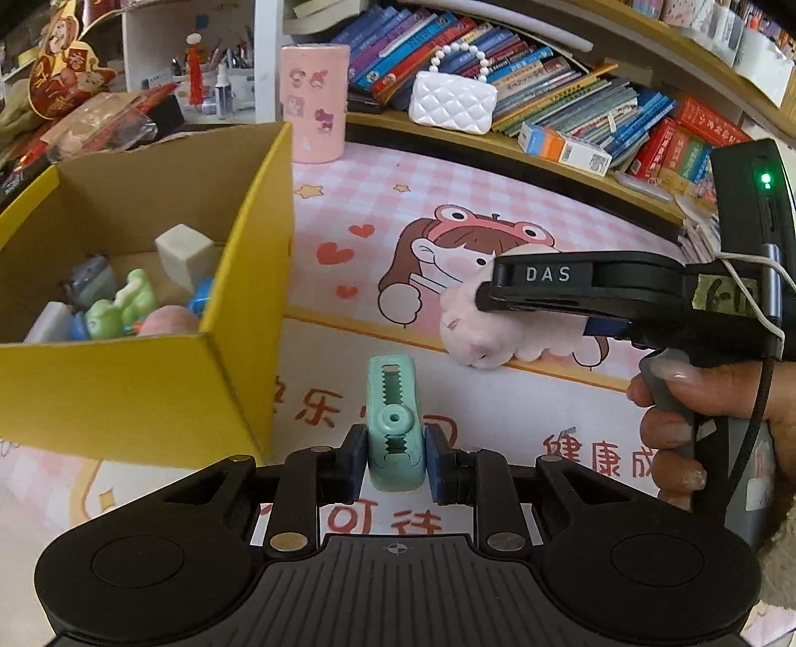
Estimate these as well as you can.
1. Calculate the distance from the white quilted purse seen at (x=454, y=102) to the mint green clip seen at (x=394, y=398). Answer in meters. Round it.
Best guess: 0.51 meters.
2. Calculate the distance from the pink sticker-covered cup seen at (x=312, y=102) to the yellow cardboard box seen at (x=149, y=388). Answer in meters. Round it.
Best guess: 0.42 meters.
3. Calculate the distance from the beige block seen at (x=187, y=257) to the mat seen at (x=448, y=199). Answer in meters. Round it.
Best guess: 0.31 meters.
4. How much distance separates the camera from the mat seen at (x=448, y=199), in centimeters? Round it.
43 centimeters, roughly.
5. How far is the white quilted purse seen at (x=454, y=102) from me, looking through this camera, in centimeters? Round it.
Somewhere near 47 centimeters.
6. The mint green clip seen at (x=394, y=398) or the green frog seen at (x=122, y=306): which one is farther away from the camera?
the green frog
